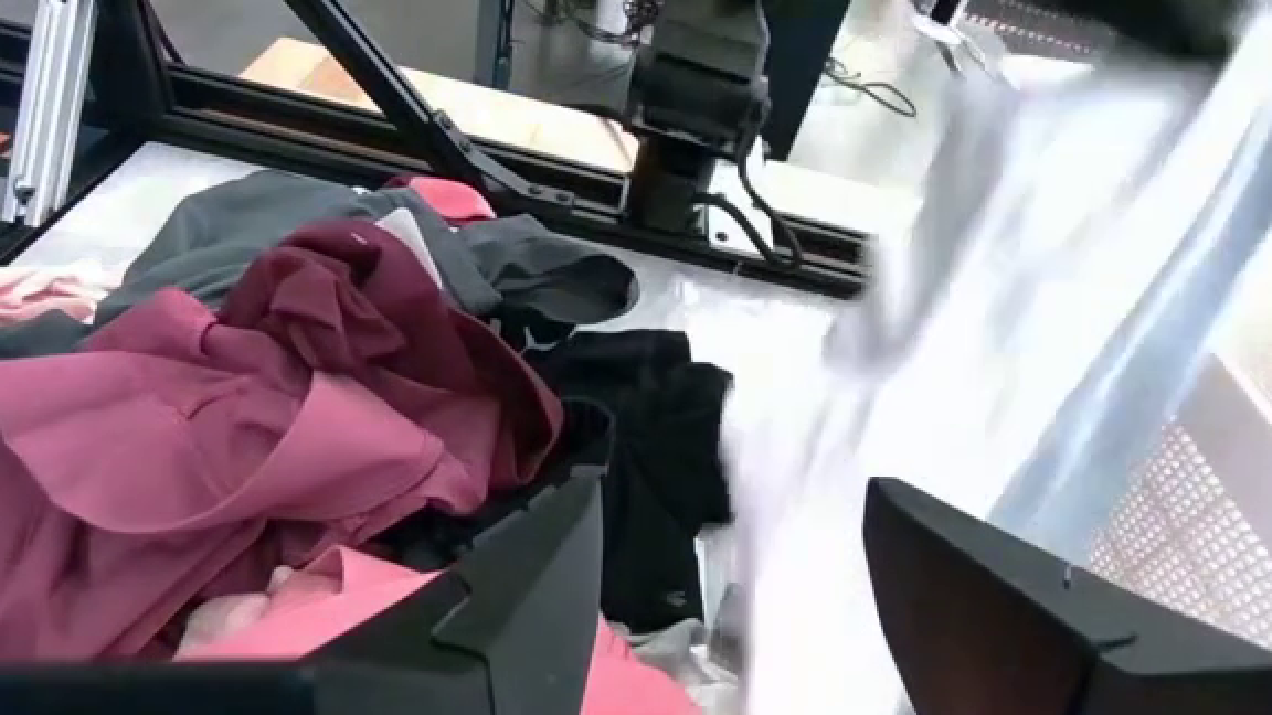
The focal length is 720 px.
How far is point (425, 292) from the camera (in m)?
0.28
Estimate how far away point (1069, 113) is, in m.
0.17
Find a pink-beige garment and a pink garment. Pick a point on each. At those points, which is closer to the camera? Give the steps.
Pink-beige garment: pixel (7, 294), depth ≈ 30.1 cm
Pink garment: pixel (208, 449), depth ≈ 24.1 cm
Depths: 24.1 < 30.1
Answer: pink garment
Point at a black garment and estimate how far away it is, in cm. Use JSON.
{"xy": [630, 371], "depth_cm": 38.4}
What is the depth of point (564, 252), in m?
0.40
